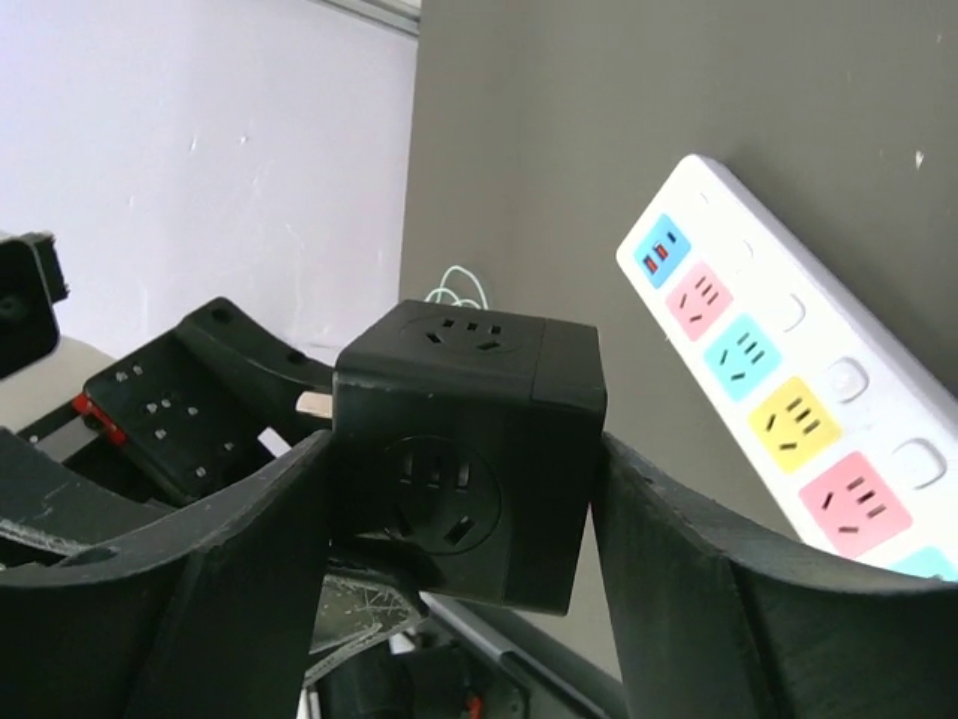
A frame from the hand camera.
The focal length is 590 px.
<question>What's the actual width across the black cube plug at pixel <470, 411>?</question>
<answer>About 5.7cm.</answer>
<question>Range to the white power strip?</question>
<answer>Around 24.4cm.</answer>
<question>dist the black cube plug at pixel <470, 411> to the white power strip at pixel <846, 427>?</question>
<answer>Somewhere around 19.8cm.</answer>
